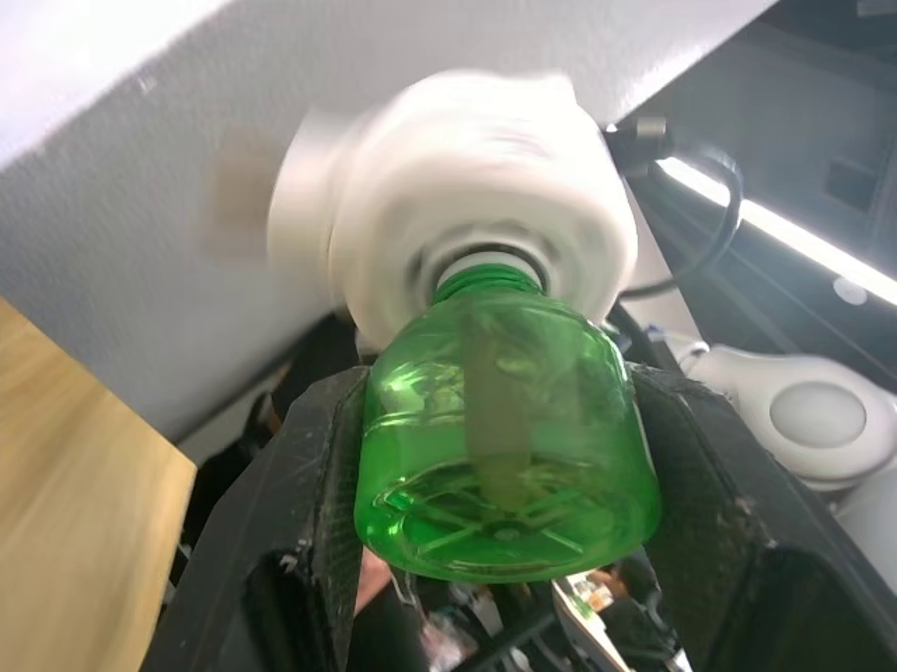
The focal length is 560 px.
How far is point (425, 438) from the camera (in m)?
0.07
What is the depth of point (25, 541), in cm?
30.1
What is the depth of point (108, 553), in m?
0.35
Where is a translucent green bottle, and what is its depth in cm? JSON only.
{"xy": [509, 472], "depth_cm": 7.0}
